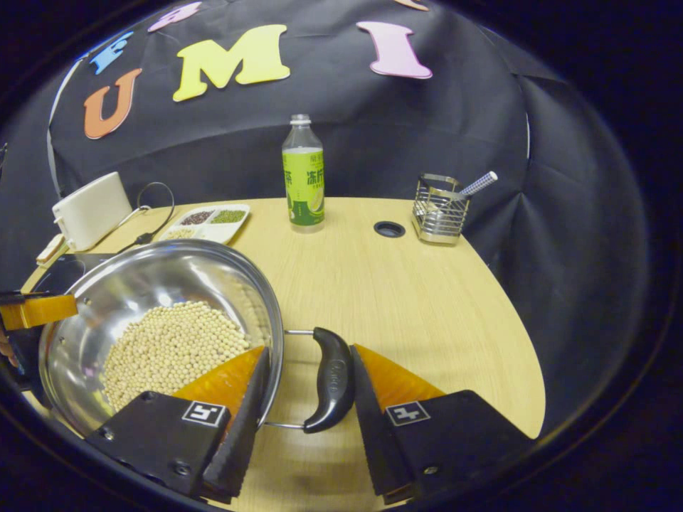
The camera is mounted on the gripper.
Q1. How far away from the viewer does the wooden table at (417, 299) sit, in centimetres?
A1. 26 cm

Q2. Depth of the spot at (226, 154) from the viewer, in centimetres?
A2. 53 cm

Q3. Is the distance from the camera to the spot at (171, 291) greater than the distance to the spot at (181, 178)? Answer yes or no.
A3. No

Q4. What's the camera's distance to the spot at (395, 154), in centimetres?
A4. 57 cm

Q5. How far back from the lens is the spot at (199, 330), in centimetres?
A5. 19 cm

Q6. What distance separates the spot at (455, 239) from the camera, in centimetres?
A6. 36 cm

